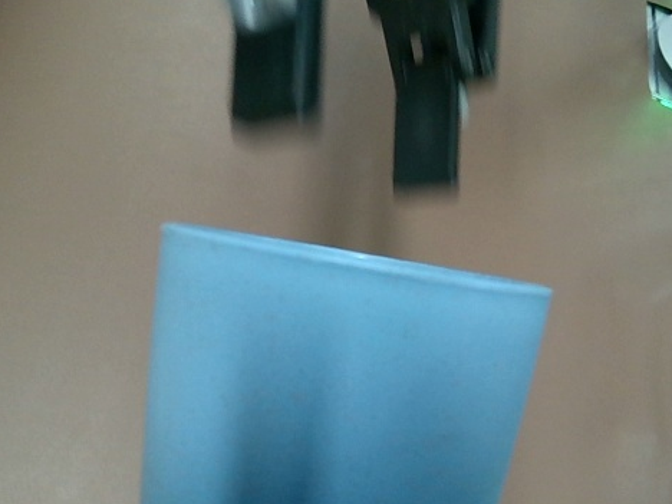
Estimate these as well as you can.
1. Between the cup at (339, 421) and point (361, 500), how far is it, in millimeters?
15 millimeters
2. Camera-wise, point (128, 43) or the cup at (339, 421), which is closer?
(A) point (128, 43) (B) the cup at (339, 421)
(B) the cup at (339, 421)
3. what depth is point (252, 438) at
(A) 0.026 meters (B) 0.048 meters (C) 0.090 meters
(C) 0.090 meters
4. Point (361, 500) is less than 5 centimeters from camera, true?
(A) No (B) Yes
(A) No
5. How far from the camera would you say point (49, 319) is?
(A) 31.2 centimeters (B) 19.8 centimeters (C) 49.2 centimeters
(C) 49.2 centimeters
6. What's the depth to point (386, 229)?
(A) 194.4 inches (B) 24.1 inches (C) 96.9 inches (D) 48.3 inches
(B) 24.1 inches
